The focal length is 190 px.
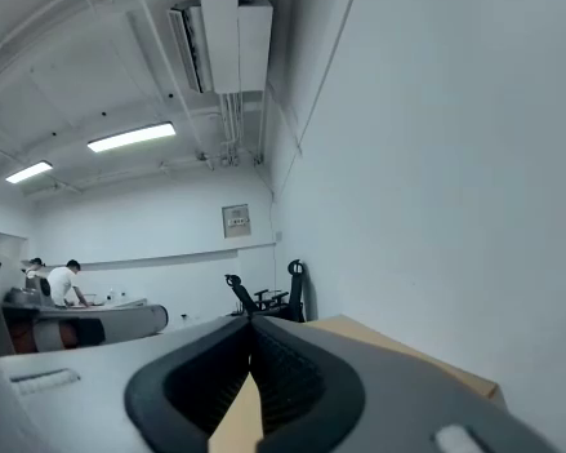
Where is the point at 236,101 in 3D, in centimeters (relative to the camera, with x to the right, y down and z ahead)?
(-51.8, -150.8, 205.9)

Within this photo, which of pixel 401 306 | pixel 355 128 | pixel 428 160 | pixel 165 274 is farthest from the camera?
pixel 165 274

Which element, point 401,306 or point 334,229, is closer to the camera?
point 401,306

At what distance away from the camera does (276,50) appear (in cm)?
152.7

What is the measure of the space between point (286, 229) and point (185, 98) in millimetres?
2152

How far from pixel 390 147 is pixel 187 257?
3.175 meters

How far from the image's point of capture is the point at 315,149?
1335 mm

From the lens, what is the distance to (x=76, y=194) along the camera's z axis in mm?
2687

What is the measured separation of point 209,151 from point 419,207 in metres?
3.028

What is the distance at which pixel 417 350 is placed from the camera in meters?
0.589

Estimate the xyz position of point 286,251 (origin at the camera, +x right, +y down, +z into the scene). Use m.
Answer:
(0.058, 0.347, 2.769)

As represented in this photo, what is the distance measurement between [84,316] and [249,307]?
92.74 inches

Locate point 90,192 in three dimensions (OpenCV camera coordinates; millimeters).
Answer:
(-3782, -673, 2758)

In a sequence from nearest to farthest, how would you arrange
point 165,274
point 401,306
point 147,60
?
point 401,306 < point 147,60 < point 165,274

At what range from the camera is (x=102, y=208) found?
277.0 cm

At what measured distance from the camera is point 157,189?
3022 mm

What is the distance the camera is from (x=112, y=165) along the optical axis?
2.565 meters

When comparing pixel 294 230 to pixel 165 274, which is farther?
pixel 165 274

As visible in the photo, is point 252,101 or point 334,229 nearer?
point 334,229

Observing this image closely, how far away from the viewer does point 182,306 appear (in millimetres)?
2852

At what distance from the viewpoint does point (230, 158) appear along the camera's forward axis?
3.076m

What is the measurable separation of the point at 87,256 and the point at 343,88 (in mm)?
4520

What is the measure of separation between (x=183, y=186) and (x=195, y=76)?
6.877ft
